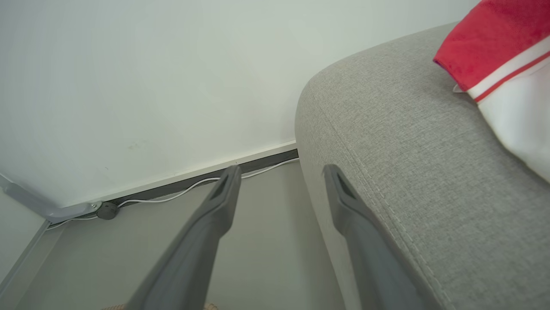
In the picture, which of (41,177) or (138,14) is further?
(41,177)

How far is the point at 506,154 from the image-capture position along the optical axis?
5.21 inches

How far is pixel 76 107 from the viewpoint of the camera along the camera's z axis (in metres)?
0.521

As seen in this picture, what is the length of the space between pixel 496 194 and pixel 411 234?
0.178ft

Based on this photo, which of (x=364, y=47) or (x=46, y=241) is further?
(x=46, y=241)

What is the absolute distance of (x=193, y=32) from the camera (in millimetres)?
447

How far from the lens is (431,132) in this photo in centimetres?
17.1

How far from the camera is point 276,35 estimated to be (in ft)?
1.535

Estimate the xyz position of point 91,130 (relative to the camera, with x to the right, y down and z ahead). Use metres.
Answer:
(-0.498, -0.062, 0.566)

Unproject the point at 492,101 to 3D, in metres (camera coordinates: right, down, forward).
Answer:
(0.160, -0.038, 0.150)

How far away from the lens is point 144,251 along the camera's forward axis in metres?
0.575

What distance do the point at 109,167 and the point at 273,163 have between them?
51.4cm

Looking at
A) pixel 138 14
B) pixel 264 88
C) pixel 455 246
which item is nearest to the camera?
pixel 455 246

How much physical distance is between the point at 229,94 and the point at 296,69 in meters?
0.179

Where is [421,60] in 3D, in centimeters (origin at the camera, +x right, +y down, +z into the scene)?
(17.4, -11.0, 24.7)

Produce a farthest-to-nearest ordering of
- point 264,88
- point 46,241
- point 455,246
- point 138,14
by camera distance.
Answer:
point 46,241 > point 264,88 > point 138,14 > point 455,246

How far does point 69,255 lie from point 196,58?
2.434 feet

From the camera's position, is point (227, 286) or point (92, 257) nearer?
point (227, 286)

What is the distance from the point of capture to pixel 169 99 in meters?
0.536

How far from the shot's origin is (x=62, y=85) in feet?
1.580

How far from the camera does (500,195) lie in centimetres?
12.1

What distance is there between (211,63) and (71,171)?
1.898ft

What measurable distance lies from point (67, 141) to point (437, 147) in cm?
81.9
